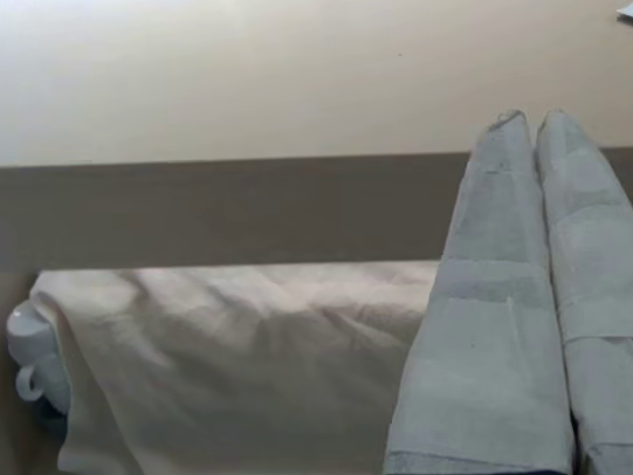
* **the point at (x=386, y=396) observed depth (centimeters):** 81
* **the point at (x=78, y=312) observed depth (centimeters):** 86
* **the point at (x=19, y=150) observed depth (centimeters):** 52
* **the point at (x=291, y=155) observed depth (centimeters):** 46
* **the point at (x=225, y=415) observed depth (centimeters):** 87
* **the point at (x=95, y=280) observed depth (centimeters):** 87
